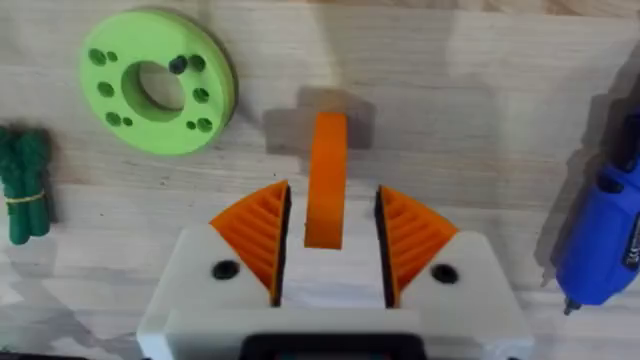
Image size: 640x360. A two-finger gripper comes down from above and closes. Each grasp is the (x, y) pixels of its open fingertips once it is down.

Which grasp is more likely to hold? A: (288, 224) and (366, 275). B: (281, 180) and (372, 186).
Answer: B

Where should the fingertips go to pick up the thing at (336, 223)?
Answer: [[289, 180], [365, 185]]

